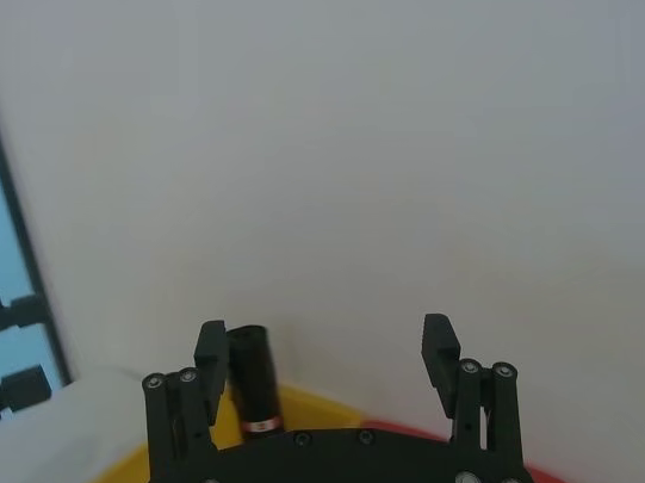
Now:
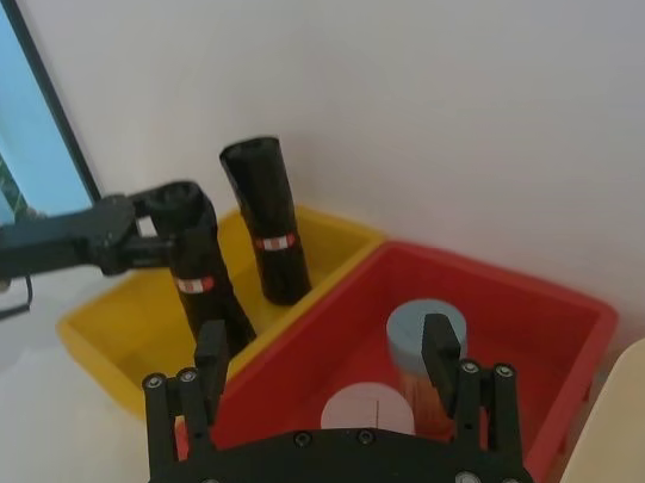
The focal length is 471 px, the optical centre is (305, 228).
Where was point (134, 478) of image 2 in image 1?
out of view
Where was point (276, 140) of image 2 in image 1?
[263, 329]
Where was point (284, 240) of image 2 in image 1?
[269, 422]
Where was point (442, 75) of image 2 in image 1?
[407, 282]
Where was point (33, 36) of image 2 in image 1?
[25, 213]
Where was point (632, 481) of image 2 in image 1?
out of view
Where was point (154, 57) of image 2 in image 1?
[147, 244]
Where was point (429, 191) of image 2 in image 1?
[401, 375]
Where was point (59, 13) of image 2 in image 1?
[56, 199]
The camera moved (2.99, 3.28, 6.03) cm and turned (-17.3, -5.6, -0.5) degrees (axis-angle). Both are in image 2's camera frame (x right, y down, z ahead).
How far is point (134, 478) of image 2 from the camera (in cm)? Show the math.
Match in image 1: out of view, so can't triangulate
Depth by eye ~ 33.0 cm
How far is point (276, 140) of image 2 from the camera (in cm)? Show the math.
Match in image 1: (263, 329)
Lens distortion: small
Corrected for the turn = (263, 329) rotated by (17.3, 5.6, 0.5) degrees = (310, 185)
Disparity in y = 185 - 140 = 45 px
Pixels from centre = 185 - 228 = -43 px
Depth = (focal length * move down - pixels from centre * move ahead) / disparity = (471 * 3.28 - (-43) * 6.03) / 45 = (1544.88 - (-259.29)) / 45 = 1804.17 / 45 = 40.1 cm
